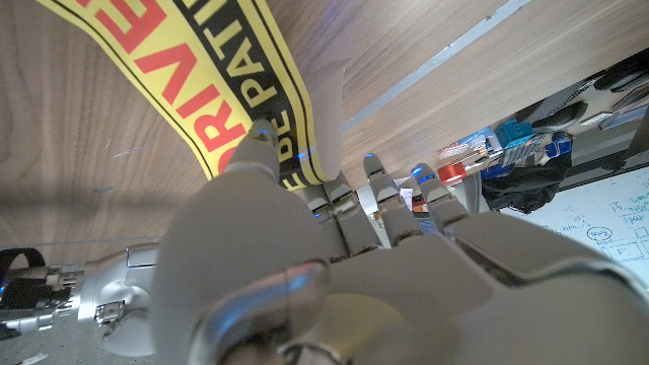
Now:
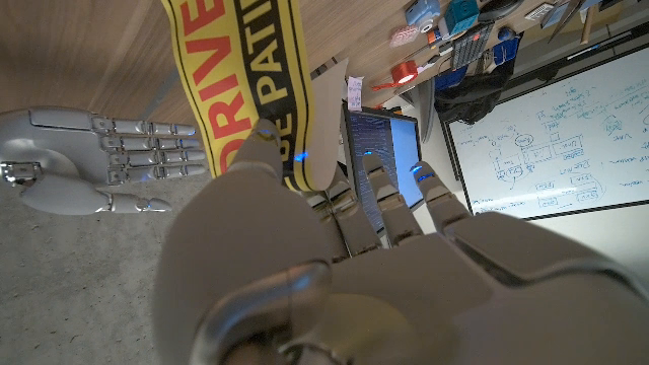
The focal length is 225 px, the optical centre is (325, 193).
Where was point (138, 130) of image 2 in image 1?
hidden
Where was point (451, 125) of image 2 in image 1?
[502, 210]
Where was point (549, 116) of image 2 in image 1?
[627, 208]
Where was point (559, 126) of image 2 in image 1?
[644, 220]
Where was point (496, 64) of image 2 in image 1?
[549, 157]
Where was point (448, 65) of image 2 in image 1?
[497, 162]
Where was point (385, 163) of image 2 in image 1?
hidden
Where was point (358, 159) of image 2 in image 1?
hidden
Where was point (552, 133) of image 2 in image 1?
[636, 228]
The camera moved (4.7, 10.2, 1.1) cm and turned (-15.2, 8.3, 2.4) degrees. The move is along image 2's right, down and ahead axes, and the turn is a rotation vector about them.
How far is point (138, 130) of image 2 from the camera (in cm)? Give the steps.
In image 1: hidden, so can't triangulate
Estimated depth ~ 34.6 cm
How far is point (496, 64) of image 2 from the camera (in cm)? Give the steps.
In image 1: (549, 157)
Lens distortion: small, but non-square pixels can throw off triangulation
Estimated depth ~ 116.6 cm
